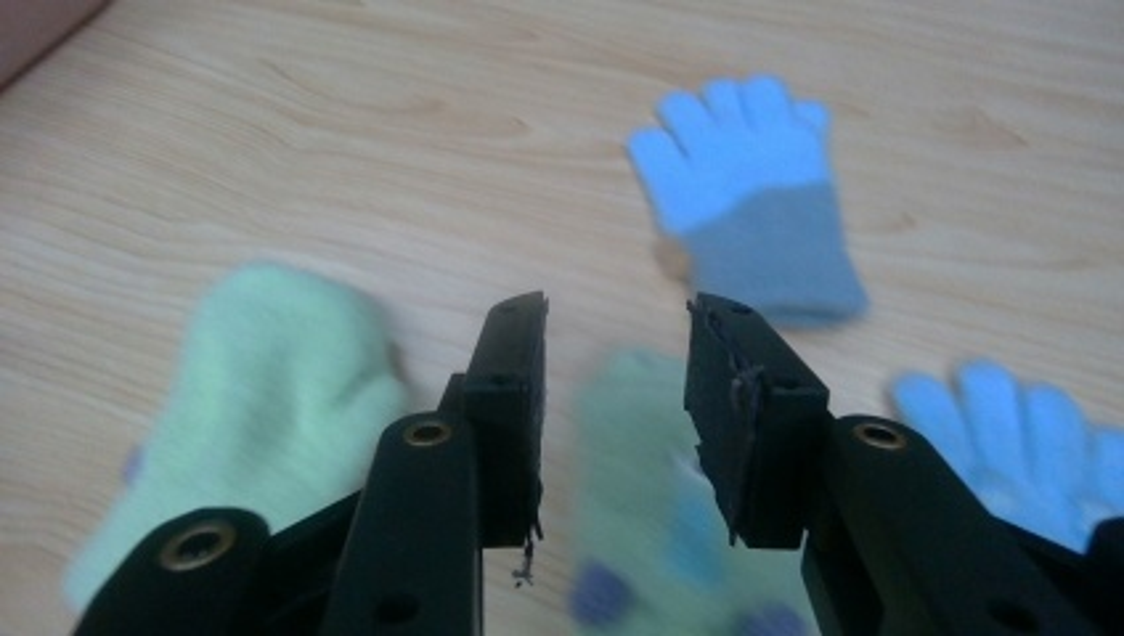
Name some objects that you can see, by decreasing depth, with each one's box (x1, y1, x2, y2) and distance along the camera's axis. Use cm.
1. blue glove: [628, 77, 867, 326], 23.0 cm
2. blue glove: [891, 360, 1124, 551], 17.5 cm
3. green mitten: [64, 262, 406, 612], 17.2 cm
4. green mitten: [570, 350, 816, 636], 16.4 cm

